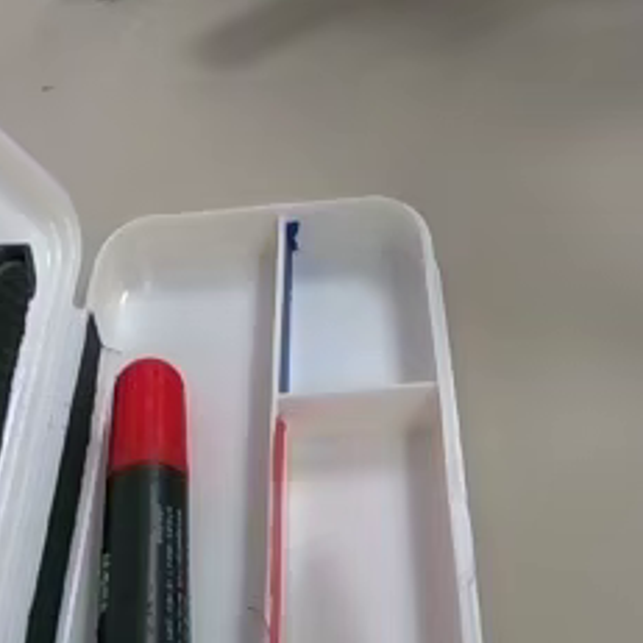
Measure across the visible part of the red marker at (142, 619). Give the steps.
Physical size ~ 1.7 cm
Edge pixels: (98, 619), (187, 619)
Apparent size = 187 - 98 = 89 px
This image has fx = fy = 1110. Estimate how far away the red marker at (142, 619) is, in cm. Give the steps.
Distance from the camera = focal length * physical size / apparent size = 1110 * 1.7 / 89 = 21.2 cm
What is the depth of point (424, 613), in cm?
22.0
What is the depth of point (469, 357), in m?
0.267
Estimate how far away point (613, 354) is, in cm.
26.4
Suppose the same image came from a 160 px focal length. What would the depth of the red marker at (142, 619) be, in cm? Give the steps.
Distance from the camera = focal length * physical size / apparent size = 160 * 1.7 / 89 = 3.1 cm
